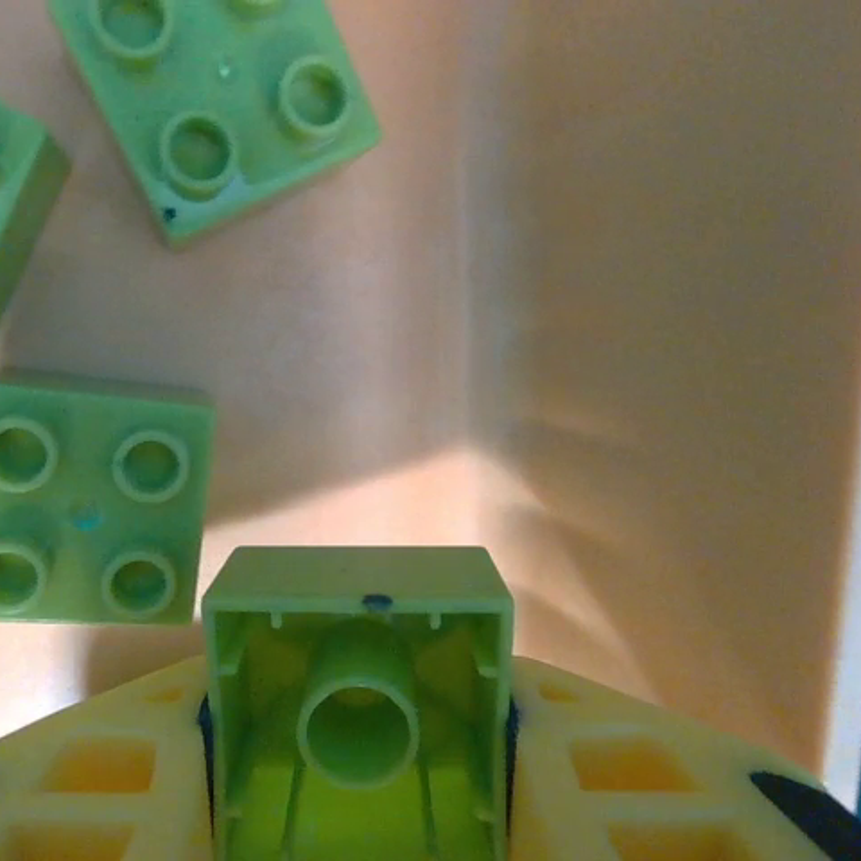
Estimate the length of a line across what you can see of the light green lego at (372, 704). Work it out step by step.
Physical span ≈ 3.2 cm
Edges: (210, 704), (508, 704)
Span in the image = 508 − 210 = 298 px
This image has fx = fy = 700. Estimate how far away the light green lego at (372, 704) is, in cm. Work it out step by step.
Distance = focal length × physical span / span in the image = 700 × 3.2 / 298 = 7.5 cm
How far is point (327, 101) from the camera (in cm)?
9.0
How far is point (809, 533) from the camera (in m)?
0.074
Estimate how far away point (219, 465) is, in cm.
11.4
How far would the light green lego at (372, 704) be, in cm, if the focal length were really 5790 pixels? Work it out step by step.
Distance = focal length × physical span / span in the image = 5790 × 3.2 / 298 = 62.2 cm
